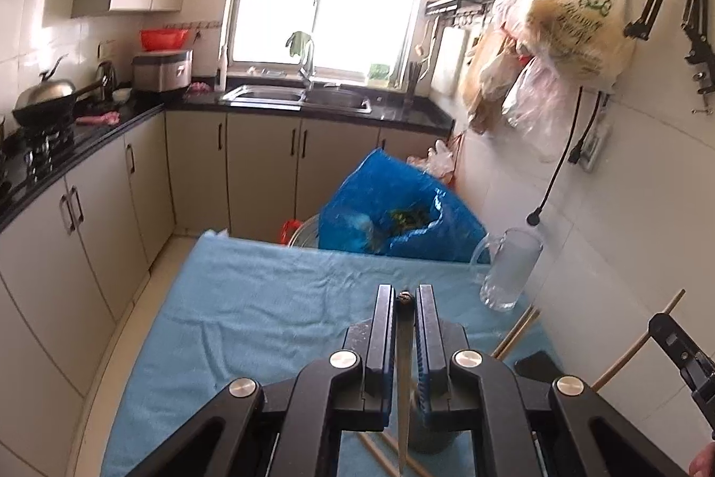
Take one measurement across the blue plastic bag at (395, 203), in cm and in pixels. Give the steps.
Physical span ≈ 39.5 cm
Endpoints: (332, 197), (471, 211)
Span in pixels = √((471 - 332)² + (211 - 197)²) = 140 px
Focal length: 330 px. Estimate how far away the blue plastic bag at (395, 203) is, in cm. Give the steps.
Distance from the camera = focal length × physical span / span in pixels = 330 × 39.5 / 140 = 93.1 cm
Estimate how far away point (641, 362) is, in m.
0.43
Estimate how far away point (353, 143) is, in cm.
151.1
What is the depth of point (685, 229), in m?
0.40
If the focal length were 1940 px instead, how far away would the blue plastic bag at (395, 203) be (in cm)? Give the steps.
Distance from the camera = focal length × physical span / span in pixels = 1940 × 39.5 / 140 = 547.4 cm
